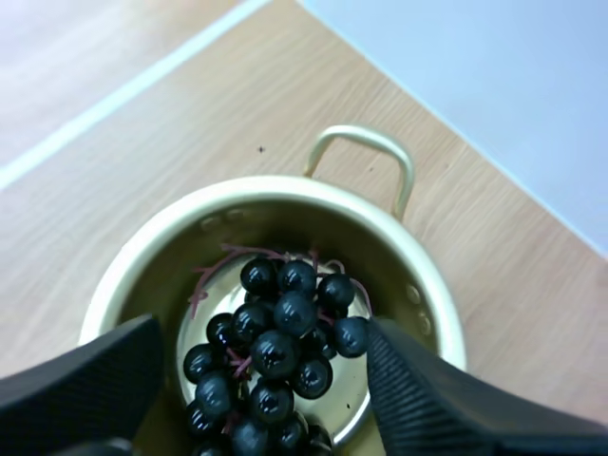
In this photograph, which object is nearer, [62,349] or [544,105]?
[62,349]

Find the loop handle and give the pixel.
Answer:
(366, 142)

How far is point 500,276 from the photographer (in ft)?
0.80

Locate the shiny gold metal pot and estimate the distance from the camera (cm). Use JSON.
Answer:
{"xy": [286, 185], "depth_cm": 17.5}

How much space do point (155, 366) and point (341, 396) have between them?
133 mm

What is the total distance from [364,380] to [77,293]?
0.605 feet

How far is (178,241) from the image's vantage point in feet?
0.58

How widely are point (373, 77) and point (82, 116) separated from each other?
22.0 cm

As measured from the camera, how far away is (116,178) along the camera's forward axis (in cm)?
25.4

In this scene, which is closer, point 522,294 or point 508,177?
point 522,294

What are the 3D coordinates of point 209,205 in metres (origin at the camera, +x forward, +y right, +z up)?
(0.173, -0.046, 0.012)

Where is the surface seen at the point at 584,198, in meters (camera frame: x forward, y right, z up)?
(0.263, 0.199, 0.024)

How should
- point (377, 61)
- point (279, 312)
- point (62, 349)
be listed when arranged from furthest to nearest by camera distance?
point (377, 61), point (62, 349), point (279, 312)

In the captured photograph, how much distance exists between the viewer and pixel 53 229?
241 millimetres

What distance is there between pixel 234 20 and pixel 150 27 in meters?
0.07

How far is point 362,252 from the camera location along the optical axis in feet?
0.62

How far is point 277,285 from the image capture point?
0.624 feet

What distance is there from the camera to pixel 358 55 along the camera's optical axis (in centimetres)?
29.3

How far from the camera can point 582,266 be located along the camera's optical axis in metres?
0.25
